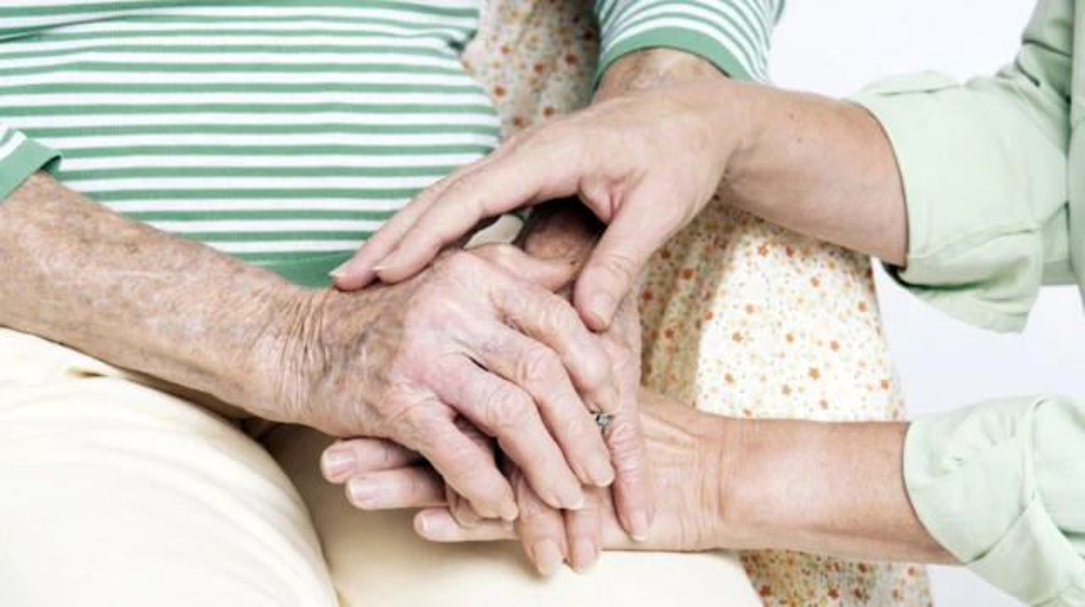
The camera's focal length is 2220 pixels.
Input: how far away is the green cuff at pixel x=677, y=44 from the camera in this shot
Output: 111.5 centimetres.
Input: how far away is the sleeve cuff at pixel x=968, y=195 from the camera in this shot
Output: 107.3 centimetres.
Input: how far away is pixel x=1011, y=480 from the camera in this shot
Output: 95.5 centimetres.
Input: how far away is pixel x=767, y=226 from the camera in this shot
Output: 110.5 centimetres.
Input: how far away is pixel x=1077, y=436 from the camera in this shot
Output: 95.2 centimetres.
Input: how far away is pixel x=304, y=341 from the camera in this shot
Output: 95.8 centimetres.
